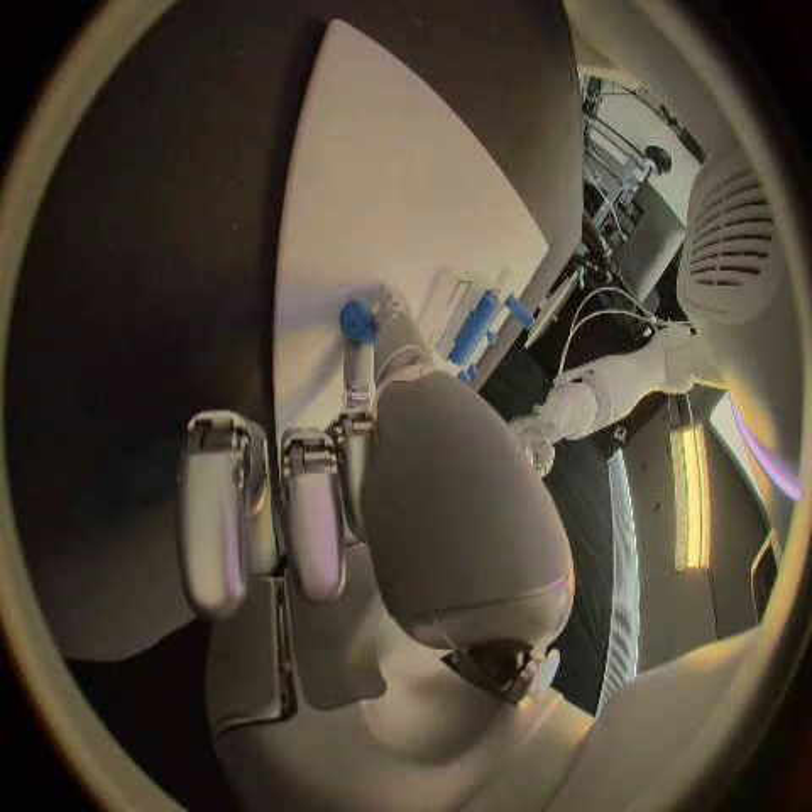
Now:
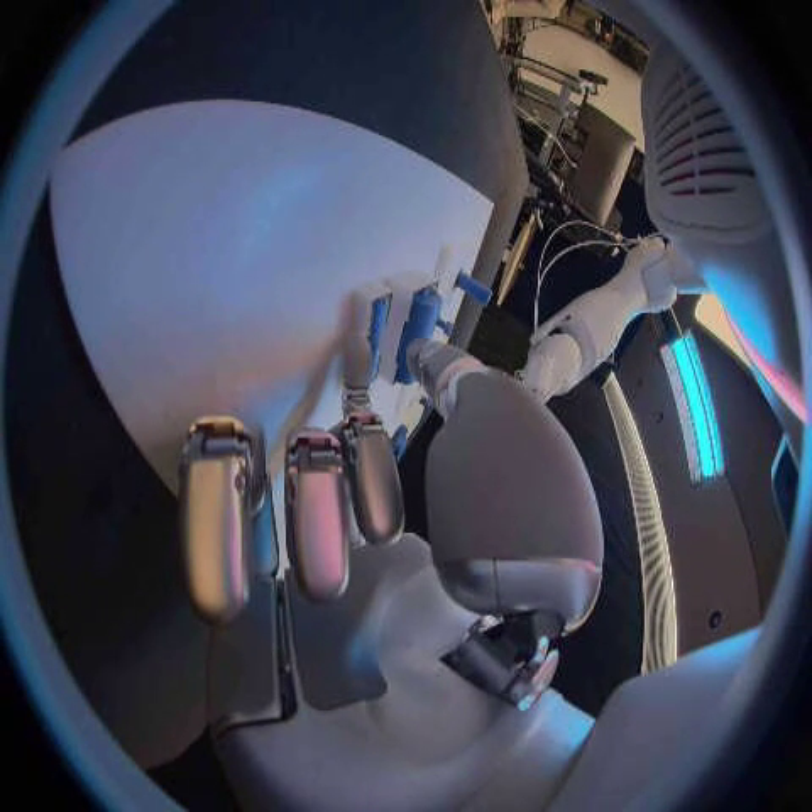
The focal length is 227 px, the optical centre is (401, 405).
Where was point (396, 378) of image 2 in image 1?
[450, 356]
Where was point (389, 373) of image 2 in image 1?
[445, 350]
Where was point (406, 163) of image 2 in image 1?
[502, 187]
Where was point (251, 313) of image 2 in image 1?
[385, 237]
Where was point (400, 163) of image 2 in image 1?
[498, 185]
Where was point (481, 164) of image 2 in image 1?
[547, 209]
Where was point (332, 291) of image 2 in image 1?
[432, 257]
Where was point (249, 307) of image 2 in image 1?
[387, 232]
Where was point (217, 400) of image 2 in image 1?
[337, 288]
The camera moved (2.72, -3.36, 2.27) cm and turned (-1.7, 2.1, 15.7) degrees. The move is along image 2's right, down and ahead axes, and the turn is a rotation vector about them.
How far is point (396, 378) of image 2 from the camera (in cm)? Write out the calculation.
In image 1: (450, 356)
Lens distortion: too large to triangulate
Depth by eye: about 18.2 cm
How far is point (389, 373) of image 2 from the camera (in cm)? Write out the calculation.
In image 1: (445, 350)
Lens distortion: too large to triangulate
Depth by eye: about 17.6 cm
